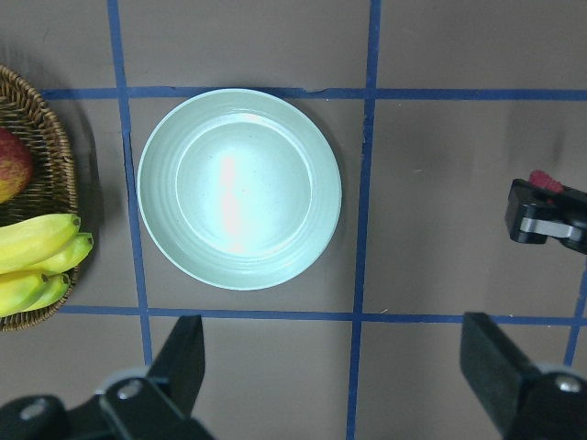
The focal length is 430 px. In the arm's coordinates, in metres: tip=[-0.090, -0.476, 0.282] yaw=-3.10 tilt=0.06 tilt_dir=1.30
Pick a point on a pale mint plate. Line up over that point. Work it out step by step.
Pale mint plate: pixel (239, 183)
Spot straight below the gripper: (323, 186)
Gap right in the image ≈ -0.083 m
Gap up in the image ≈ 0.003 m
Image right, in the arm's axes = (cos(yaw), sin(yaw)) = (cos(-3.10), sin(-3.10)) = (-0.999, -0.042)
Image up, in the arm's axes = (-sin(yaw), cos(yaw)) = (0.042, -0.999)
Move = gap right × image right + gap up × image up = -0.083 × (-0.999, -0.042) + 0.003 × (0.042, -0.999) = (0.083, 0.000) m
Target = tip + move = (-0.090, -0.476) + (0.083, 0.000) = (-0.007, -0.476) m
Distance to move = √(0.083² + 0.000²) = 0.083 m
Lined up already (within 0.02 m)? 0.083 ≥ 0.02, so no
